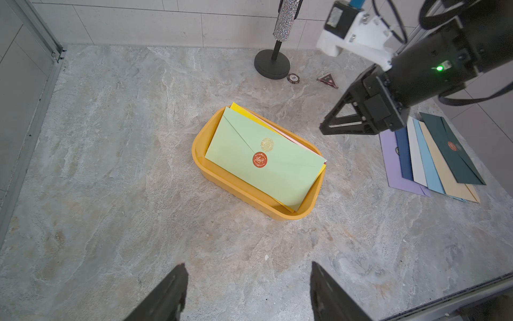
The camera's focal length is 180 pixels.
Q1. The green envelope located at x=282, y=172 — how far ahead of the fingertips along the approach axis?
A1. 243 mm.

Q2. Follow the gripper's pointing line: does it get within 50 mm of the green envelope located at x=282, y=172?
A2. No.

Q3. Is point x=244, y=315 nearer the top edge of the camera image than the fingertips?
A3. No.

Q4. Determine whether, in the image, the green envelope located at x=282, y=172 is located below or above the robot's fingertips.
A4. Above.

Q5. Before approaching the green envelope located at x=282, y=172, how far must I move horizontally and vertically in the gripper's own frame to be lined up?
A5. Right 62 mm, down 78 mm.

